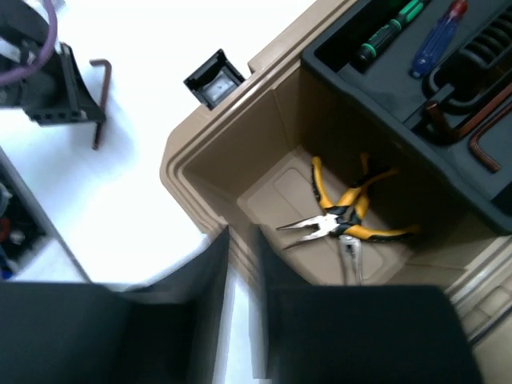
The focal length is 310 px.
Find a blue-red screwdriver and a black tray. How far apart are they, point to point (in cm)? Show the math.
Blue-red screwdriver: at (438, 38), depth ~ 27.3 cm
Black tray: at (376, 88), depth ~ 28.4 cm
Gap in the image plane ~ 6.5 cm
Depth gap = 28.4 - 27.3 = 1.1 cm
Distance = sqrt(gap in the image plane**2 + depth gap**2) = sqrt(6.5**2 + 1.1**2) = 6.6 cm
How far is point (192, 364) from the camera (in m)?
0.093
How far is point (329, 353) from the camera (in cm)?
4.7
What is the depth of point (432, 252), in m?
0.301
